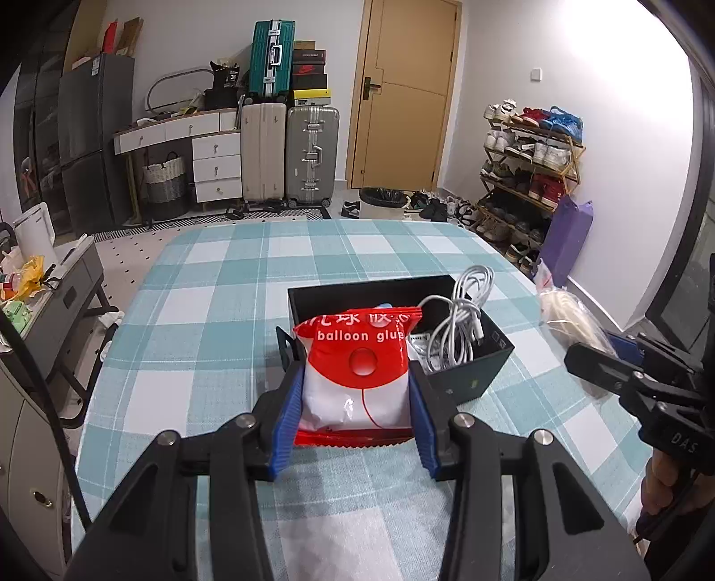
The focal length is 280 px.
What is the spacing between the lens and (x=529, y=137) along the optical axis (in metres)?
1.189

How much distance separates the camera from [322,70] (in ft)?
4.589

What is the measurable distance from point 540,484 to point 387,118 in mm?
2533

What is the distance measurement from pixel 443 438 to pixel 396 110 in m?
2.547

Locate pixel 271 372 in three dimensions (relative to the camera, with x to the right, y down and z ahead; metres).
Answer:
(-0.082, 0.073, 0.252)

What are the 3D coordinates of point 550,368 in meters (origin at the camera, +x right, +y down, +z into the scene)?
(0.254, 0.093, 0.284)

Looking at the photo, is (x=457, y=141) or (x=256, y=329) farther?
(x=457, y=141)

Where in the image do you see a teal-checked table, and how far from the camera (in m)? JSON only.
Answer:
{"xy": [214, 313], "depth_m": 0.309}

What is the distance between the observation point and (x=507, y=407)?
0.785 ft

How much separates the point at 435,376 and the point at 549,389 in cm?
20.1

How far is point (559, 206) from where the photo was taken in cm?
105.1

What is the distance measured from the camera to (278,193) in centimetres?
176.6

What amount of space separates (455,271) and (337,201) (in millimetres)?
1727

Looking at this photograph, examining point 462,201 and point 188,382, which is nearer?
point 188,382

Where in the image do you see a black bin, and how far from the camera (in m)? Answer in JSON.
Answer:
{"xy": [464, 380], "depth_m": 0.207}

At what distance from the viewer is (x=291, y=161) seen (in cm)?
163.8

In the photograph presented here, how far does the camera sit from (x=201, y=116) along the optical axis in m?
1.267

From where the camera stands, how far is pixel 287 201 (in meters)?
1.817

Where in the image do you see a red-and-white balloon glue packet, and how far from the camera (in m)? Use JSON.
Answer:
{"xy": [357, 371], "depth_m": 0.108}
